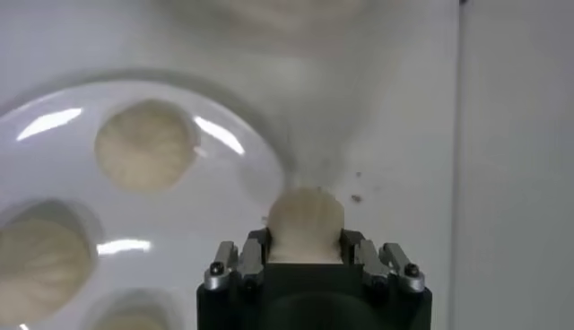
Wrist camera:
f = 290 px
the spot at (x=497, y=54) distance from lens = 35.0cm
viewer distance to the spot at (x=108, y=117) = 28.1cm
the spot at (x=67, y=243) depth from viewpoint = 28.1cm
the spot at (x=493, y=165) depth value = 33.7cm
